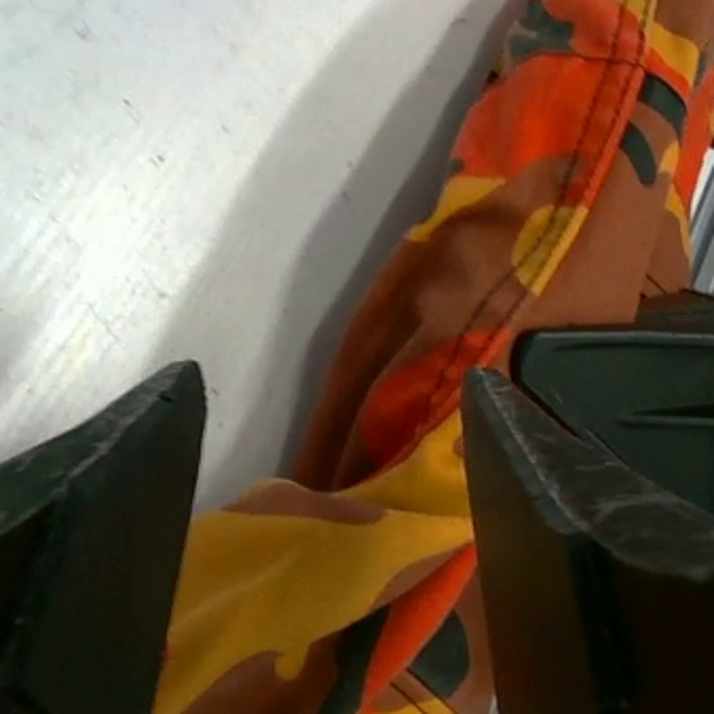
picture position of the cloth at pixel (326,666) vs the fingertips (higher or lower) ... lower
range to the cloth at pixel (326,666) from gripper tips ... 0.08 m
